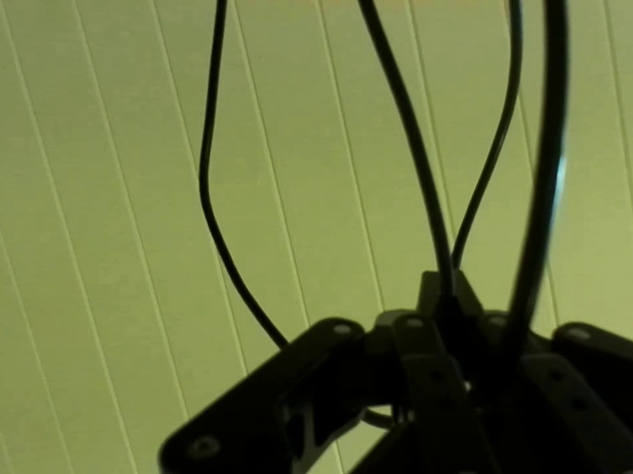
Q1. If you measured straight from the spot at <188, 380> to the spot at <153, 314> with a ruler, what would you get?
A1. 84 millimetres

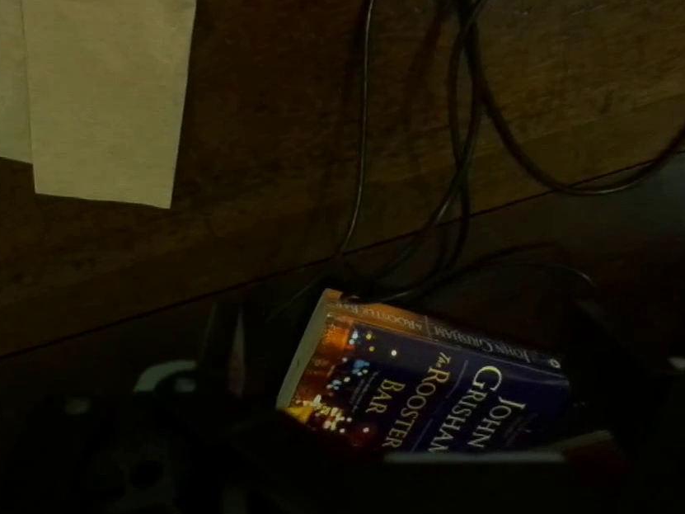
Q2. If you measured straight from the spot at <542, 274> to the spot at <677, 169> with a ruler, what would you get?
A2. 106 millimetres

